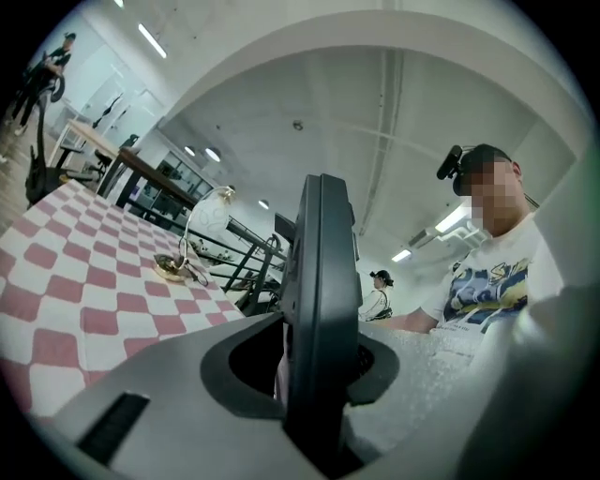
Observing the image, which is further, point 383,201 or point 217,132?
point 217,132

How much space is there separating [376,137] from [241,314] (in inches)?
116.07

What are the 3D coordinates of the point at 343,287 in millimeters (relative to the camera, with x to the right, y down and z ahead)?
(24, 26, 74)

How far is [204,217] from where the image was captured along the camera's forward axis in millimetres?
413

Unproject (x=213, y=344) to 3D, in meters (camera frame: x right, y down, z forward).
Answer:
(-0.043, 0.052, 0.055)

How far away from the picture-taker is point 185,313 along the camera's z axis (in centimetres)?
33.7

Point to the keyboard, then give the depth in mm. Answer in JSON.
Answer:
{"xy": [323, 280], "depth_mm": 75}

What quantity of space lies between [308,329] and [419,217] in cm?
396.4

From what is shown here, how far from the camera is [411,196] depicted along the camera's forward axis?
2.481m

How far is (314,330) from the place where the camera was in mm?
64

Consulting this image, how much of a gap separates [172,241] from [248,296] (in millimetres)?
718

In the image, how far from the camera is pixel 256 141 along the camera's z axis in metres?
3.639

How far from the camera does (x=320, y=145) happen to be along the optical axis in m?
2.842

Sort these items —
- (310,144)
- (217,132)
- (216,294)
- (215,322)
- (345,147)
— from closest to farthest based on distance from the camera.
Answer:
(215,322)
(216,294)
(345,147)
(310,144)
(217,132)

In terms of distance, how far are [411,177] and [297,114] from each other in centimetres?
255.5

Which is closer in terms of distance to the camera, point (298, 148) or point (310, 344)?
point (310, 344)

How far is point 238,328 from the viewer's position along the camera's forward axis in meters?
0.074

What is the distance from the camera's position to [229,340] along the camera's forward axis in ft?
0.199
